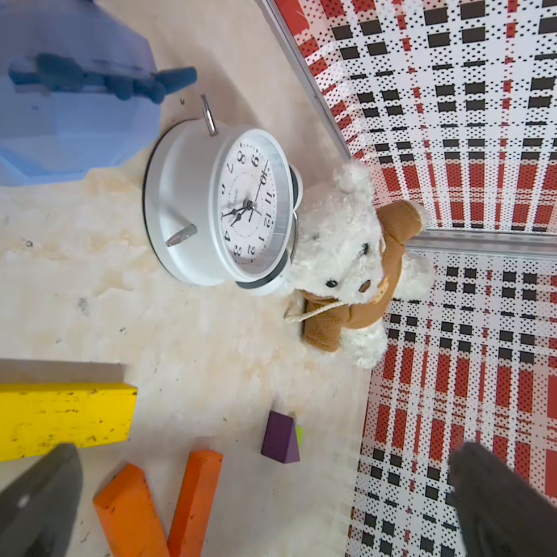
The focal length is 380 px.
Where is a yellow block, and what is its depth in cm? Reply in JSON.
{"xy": [12, 420], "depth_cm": 17.3}
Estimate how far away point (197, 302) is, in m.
0.299
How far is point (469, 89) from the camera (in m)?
0.463
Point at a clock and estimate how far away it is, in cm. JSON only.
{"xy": [223, 184], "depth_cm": 24.8}
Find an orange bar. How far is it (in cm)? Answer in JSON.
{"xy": [129, 519], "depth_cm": 23.9}
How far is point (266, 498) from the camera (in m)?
0.416
